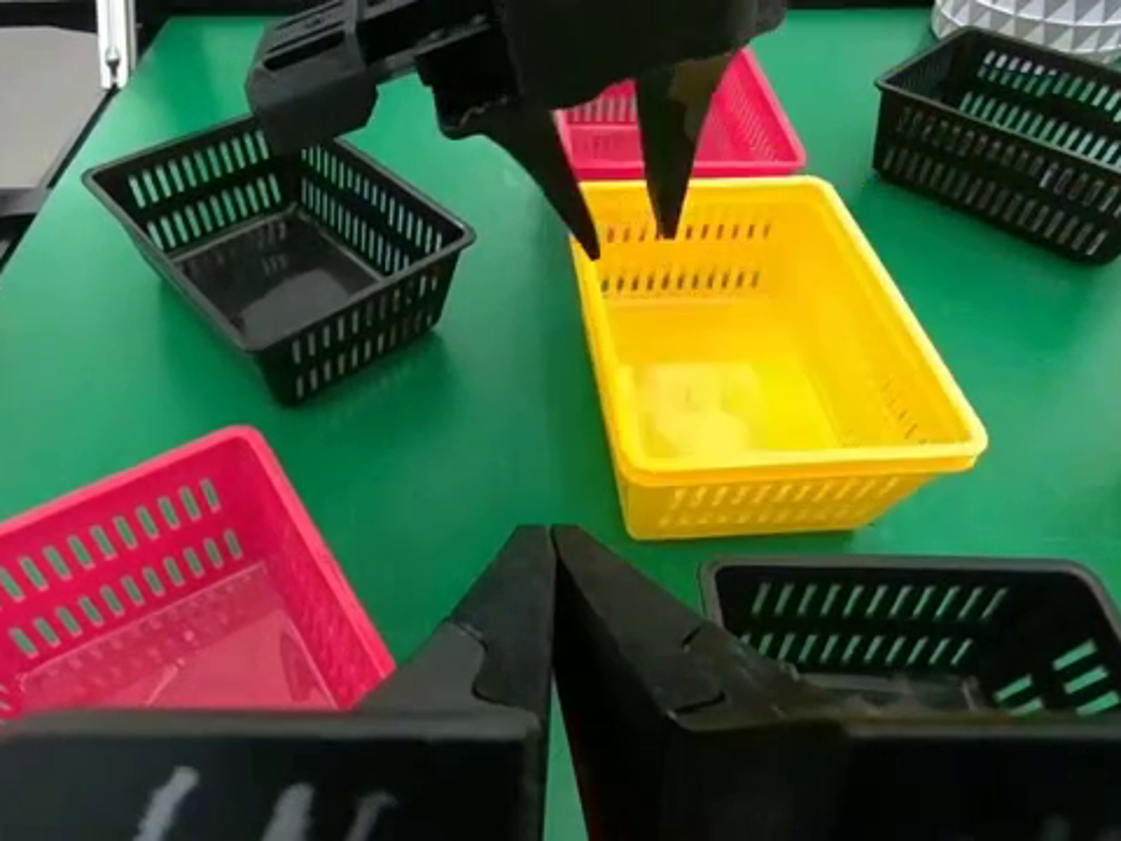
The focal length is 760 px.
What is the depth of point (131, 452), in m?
0.303
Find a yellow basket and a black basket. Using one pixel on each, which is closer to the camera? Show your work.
Yellow basket: pixel (788, 412), depth: about 30.6 cm
Black basket: pixel (295, 241), depth: about 38.9 cm
Comparison: 30.6 < 38.9
Answer: yellow basket
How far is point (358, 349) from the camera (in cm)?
31.3
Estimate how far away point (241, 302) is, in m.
0.360
